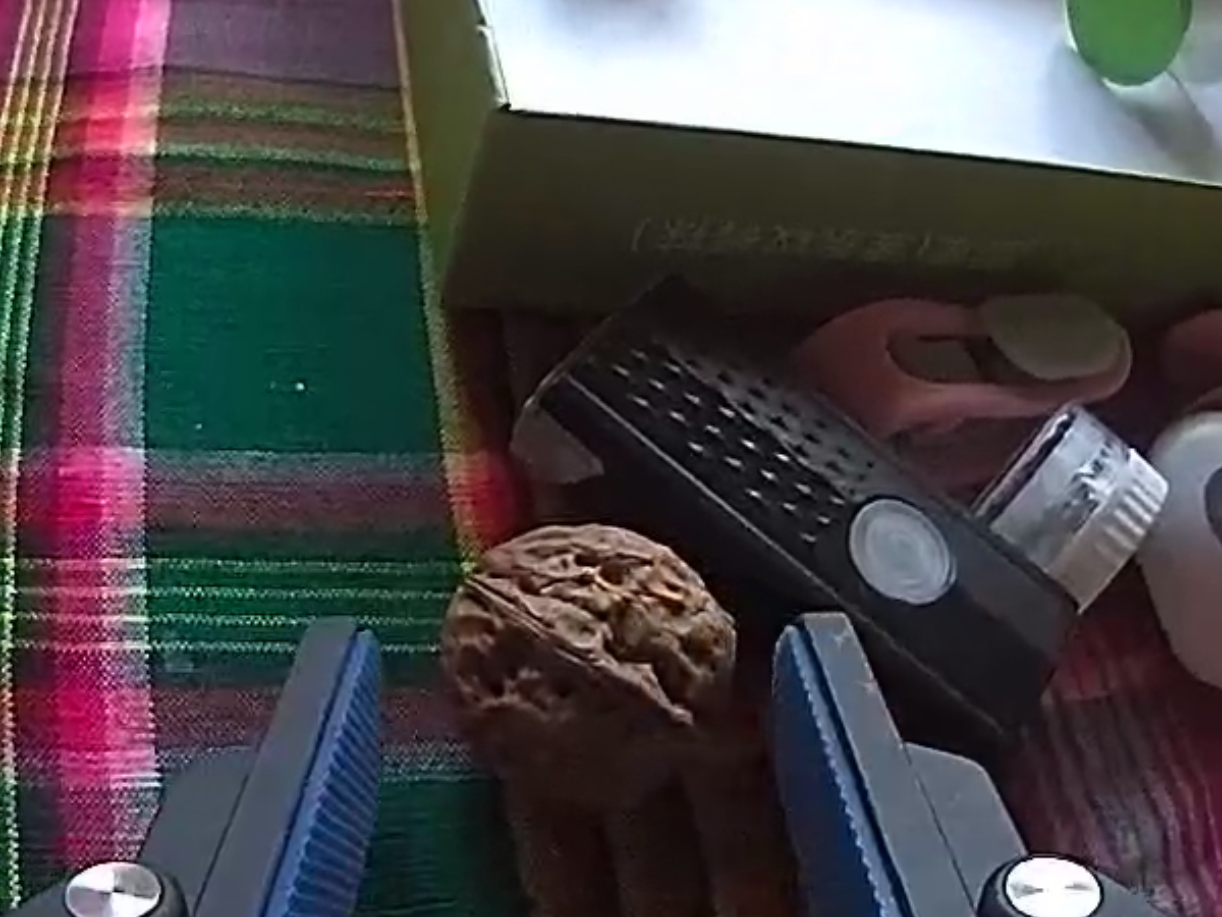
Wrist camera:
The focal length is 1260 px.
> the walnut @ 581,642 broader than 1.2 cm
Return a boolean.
true
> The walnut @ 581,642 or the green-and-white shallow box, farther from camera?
The green-and-white shallow box, by depth.
